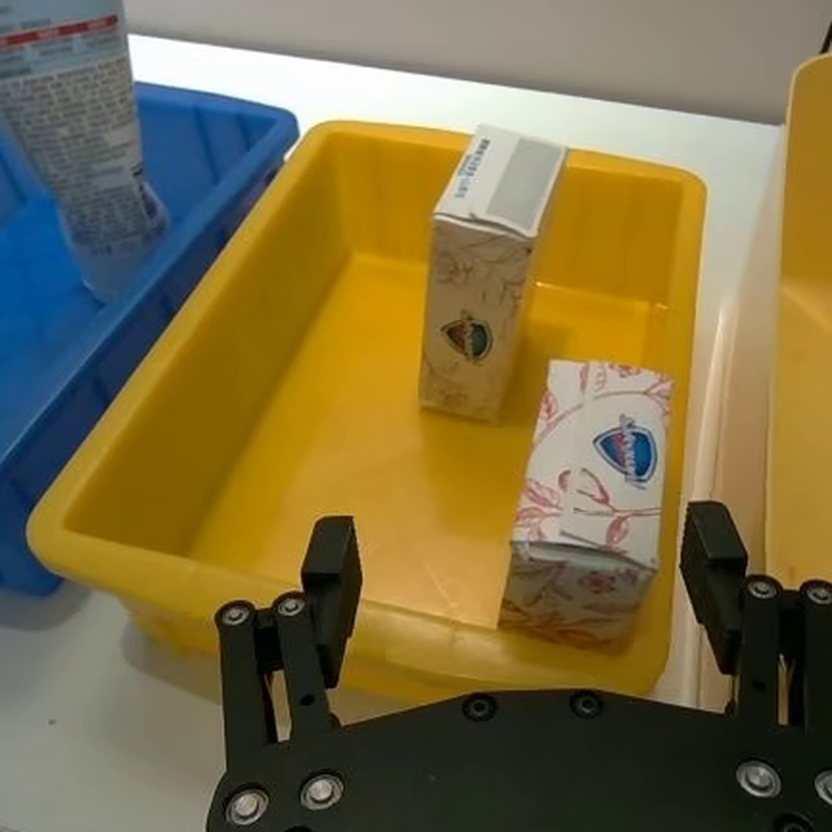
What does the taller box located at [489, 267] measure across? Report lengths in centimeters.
Approximately 3.4 centimetres.

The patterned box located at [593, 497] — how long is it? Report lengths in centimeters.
7.0 centimetres.

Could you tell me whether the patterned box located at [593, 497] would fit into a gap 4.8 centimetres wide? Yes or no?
yes

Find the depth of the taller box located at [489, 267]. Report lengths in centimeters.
Roughly 24.6 centimetres.

